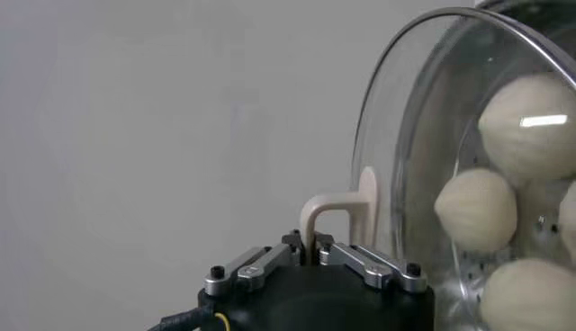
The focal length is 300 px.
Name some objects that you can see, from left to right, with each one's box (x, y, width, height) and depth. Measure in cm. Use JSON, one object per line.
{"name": "white steamed bun", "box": [434, 169, 83, 84], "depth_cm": 25.7}
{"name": "white steamed bun", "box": [479, 73, 97, 106], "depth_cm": 19.6}
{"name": "white steamed bun", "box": [480, 259, 96, 72], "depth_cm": 19.0}

